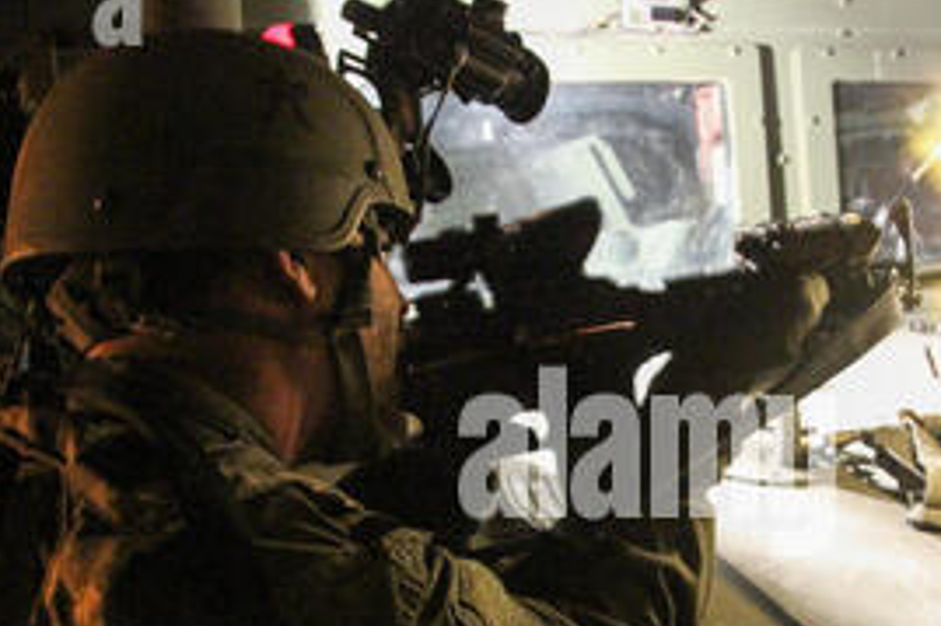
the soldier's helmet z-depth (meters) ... 1.27
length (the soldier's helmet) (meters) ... 0.26
